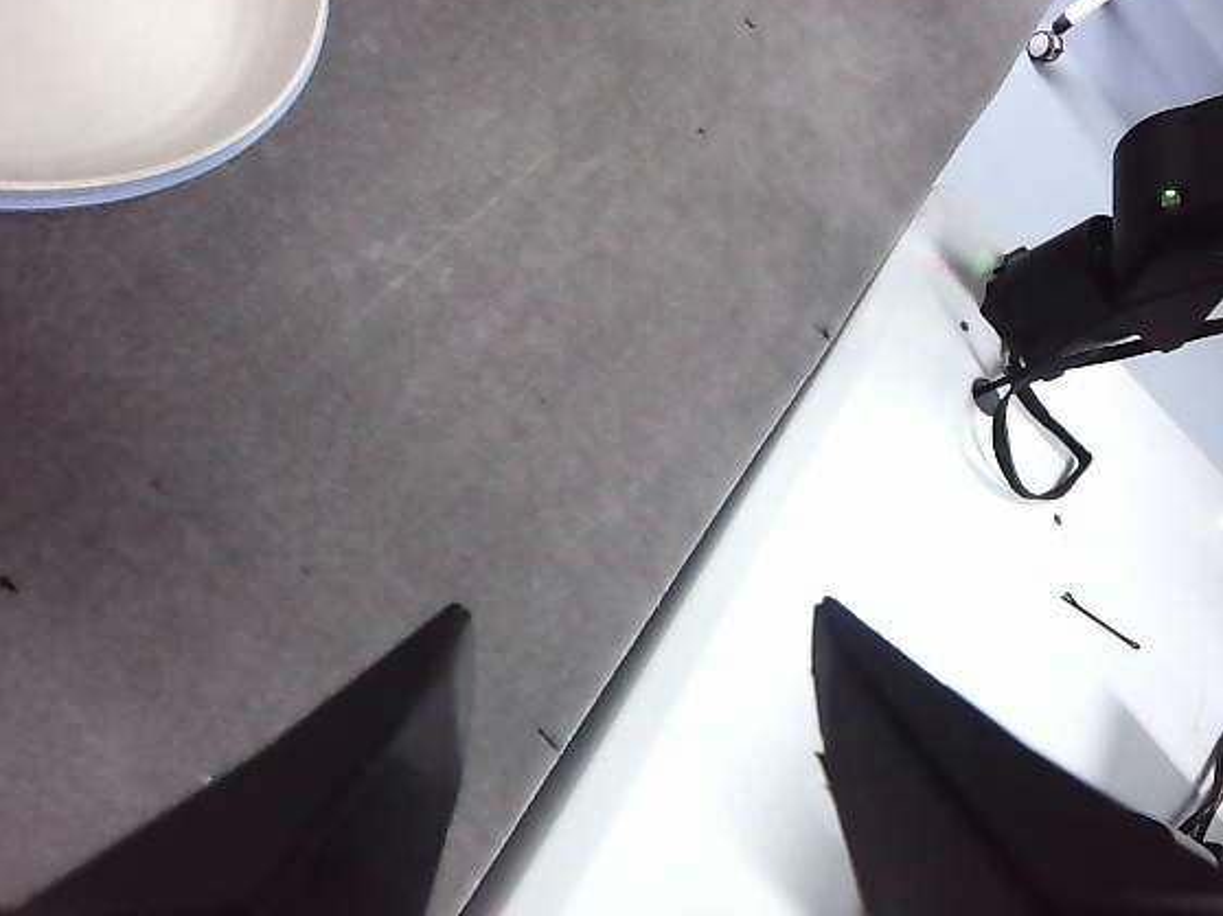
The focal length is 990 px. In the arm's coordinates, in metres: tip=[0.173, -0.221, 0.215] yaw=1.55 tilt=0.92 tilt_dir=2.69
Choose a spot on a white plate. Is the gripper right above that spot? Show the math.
White plate: at (104, 18)
Going straight down, the gripper lands at: (311, 770)
Offset right in the picture ~ -0.096 m
Offset up in the picture ~ 0.200 m
Picture right, in the arm's axes = (cos(yaw), sin(yaw)) = (cos(1.55), sin(1.55)) = (0.021, 1.000)
Picture up, in the arm's axes = (-sin(yaw), cos(yaw)) = (-1.000, 0.021)
Move = offset right * picture right + offset up * picture up = -0.096 * (0.021, 1.000) + 0.200 * (-1.000, 0.021) = (-0.202, -0.092) m
New position = tip + move = (0.173, -0.221) + (-0.202, -0.092) = (-0.029, -0.313) m
Length of the move = sqrt((-0.202)**2 + (-0.092)**2) = 0.222 m
Lined up (within 0.02 m)? 0.222 >= 0.02, so no
